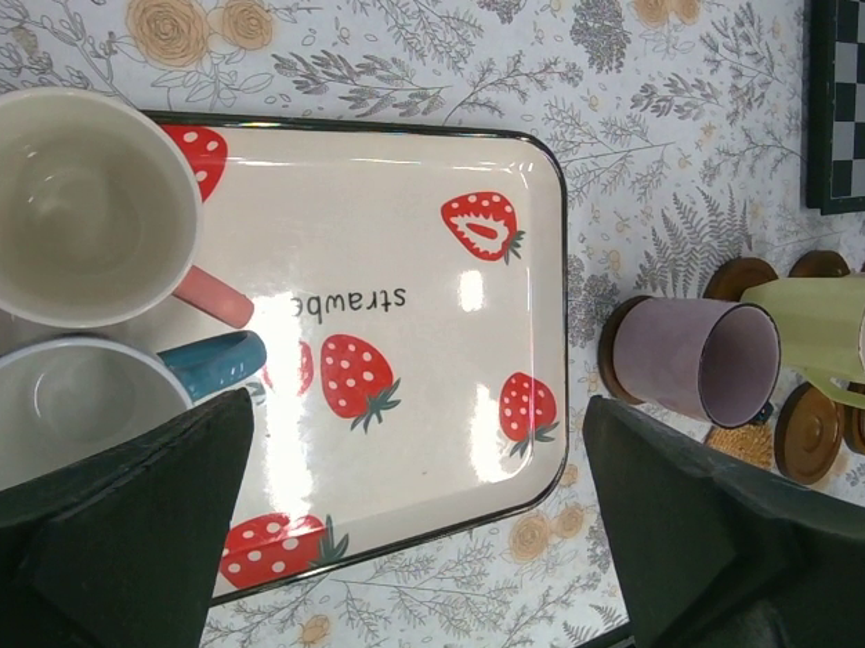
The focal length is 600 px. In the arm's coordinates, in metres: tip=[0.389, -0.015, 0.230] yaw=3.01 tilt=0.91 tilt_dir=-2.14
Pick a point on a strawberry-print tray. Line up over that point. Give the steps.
Strawberry-print tray: pixel (386, 228)
Spot straight below the gripper: (241, 345)
Gap right in the picture ≈ 0.089 m
Gap up in the picture ≈ 0.070 m
Picture right, in the arm's axes = (cos(yaw), sin(yaw)) = (cos(3.01), sin(3.01)) = (-0.991, 0.131)
Picture up, in the arm's axes = (-sin(yaw), cos(yaw)) = (-0.131, -0.991)
Move = gap right × picture right + gap up × picture up = 0.089 × (-0.991, 0.131) + 0.070 × (-0.131, -0.991) = (-0.097, -0.058) m
Target = tip + move = (0.389, -0.015) + (-0.097, -0.058) = (0.292, -0.073) m
Length of the move = √((-0.097)² + (-0.058)²) = 0.113 m
Lined up before the move (within 0.02 m)? 0.113 ≥ 0.02, so no
